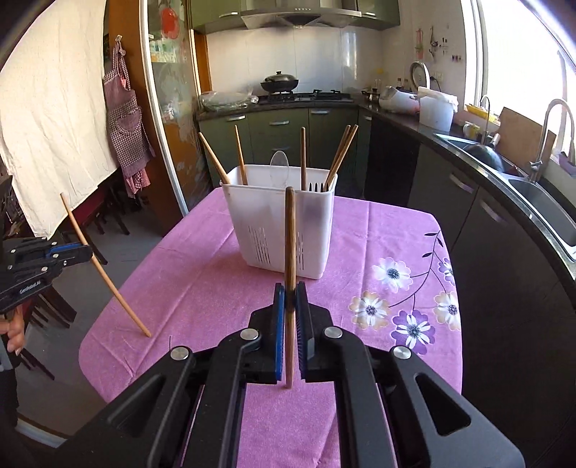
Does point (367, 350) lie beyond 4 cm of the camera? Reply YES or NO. YES
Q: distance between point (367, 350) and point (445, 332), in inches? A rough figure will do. approx 11 in
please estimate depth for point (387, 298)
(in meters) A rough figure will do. It's about 0.30 m away.
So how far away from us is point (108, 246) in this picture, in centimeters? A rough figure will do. Depth: 158 cm.
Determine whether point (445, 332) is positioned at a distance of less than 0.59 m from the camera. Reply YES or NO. YES
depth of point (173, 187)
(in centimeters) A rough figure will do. Maybe 123 cm.
